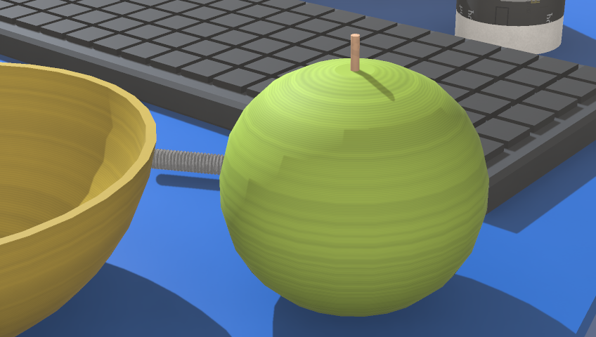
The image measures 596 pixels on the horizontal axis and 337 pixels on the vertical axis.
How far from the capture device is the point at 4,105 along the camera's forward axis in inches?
14.94

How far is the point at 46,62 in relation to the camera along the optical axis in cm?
52.4

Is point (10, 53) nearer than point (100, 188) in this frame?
No

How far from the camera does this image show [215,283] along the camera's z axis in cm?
34.9

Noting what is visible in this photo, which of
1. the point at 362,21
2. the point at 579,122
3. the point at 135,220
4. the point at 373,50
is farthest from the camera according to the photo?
the point at 362,21

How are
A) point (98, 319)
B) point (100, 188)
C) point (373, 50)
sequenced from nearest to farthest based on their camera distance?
point (98, 319)
point (100, 188)
point (373, 50)

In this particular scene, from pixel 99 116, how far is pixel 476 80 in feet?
0.56

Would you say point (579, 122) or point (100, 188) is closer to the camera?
point (100, 188)

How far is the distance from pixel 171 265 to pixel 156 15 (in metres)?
0.22

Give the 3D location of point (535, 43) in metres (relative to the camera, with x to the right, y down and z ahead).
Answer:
(0.115, -0.060, 0.540)

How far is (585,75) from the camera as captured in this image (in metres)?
0.47

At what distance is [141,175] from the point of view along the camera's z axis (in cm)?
30.4

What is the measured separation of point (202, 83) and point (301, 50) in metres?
0.05

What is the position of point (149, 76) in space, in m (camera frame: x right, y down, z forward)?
(-0.064, -0.040, 0.481)

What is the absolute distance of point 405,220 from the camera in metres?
0.29

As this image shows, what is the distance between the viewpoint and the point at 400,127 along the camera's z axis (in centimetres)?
29.5

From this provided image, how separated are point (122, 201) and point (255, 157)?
3.7 centimetres

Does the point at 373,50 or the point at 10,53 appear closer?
the point at 373,50

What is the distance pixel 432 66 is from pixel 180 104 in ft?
0.36

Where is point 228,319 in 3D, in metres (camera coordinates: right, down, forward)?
(-0.021, 0.045, 0.329)

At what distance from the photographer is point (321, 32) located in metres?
0.52

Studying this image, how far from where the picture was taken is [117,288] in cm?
34.6

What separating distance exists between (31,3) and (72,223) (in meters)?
0.32
